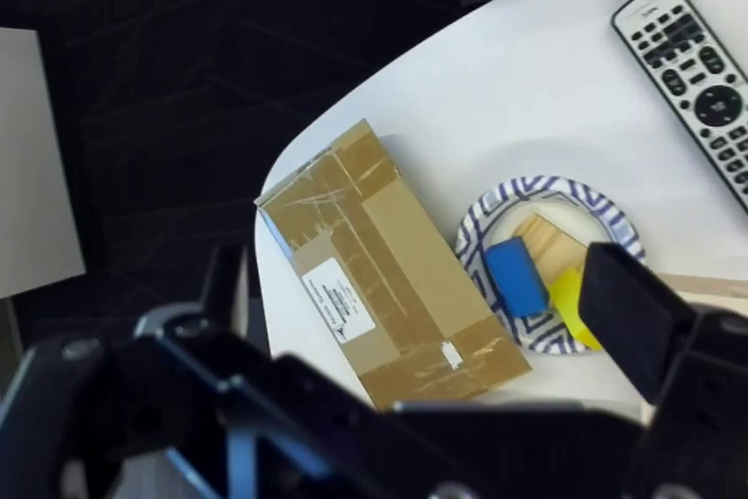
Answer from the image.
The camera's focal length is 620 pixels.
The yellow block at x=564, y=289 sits 52.9 centimetres from the camera.
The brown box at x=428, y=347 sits 54.1 centimetres from the camera.
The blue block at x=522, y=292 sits 53.1 centimetres from the camera.
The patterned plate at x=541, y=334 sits 54.1 centimetres from the camera.
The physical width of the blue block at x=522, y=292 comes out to 3.5 centimetres.
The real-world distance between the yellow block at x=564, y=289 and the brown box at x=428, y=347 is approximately 12.5 centimetres.
